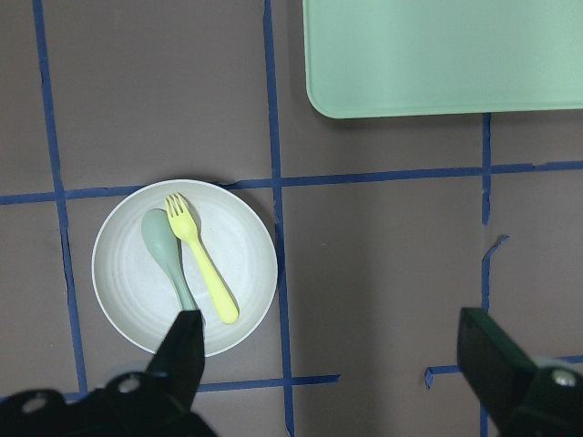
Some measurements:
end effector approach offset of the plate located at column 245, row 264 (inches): 12
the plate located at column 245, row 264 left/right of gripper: left
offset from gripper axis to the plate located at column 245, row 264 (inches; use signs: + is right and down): -3, 3
